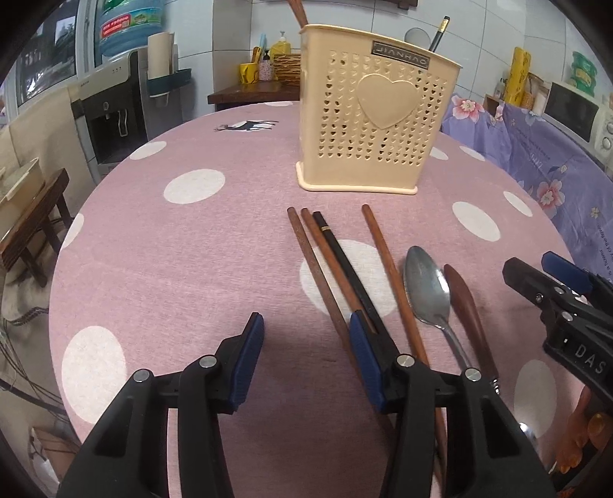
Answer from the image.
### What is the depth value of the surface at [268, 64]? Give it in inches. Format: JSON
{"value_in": 31.2}

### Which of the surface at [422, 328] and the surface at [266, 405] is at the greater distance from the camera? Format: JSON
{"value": "surface at [422, 328]"}

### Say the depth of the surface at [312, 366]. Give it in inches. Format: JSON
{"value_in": 4.6}

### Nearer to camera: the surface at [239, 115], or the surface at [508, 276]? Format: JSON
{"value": "surface at [508, 276]"}

